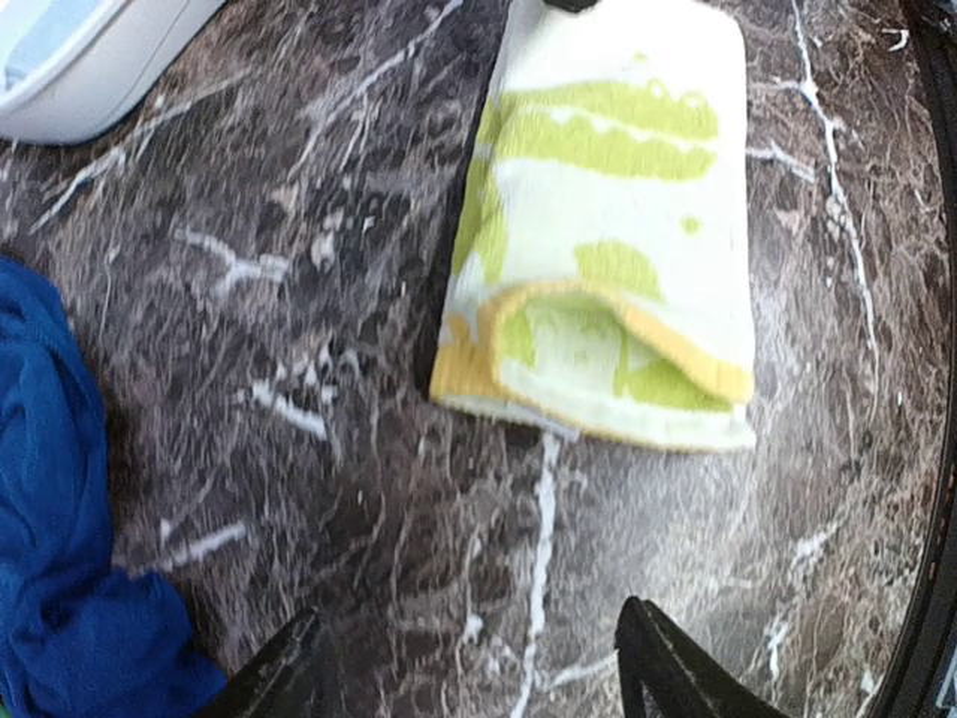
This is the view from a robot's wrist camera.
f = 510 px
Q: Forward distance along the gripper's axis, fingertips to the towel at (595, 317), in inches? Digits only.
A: 4.4
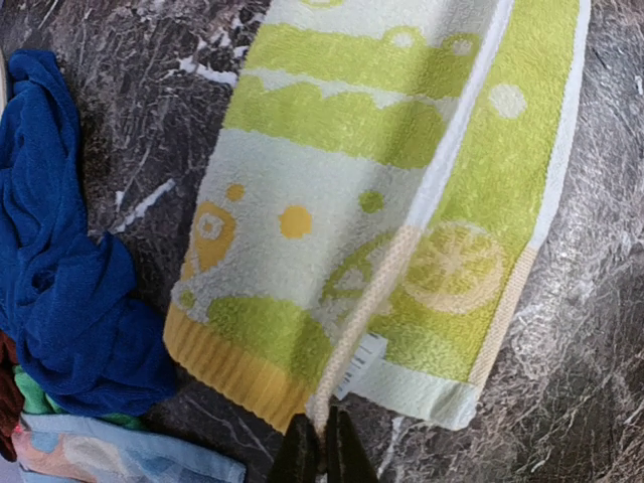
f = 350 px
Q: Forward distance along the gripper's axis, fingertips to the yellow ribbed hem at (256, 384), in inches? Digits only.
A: 0.7
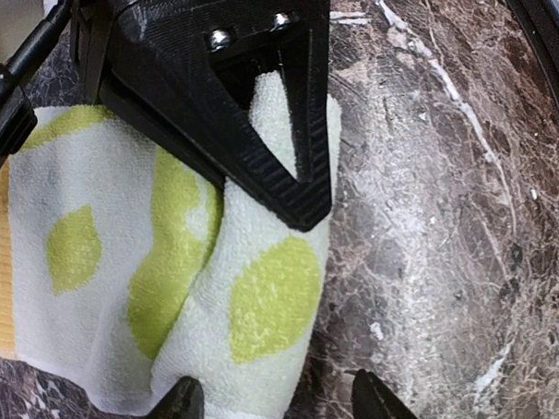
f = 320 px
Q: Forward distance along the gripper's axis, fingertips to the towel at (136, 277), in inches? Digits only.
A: 1.1
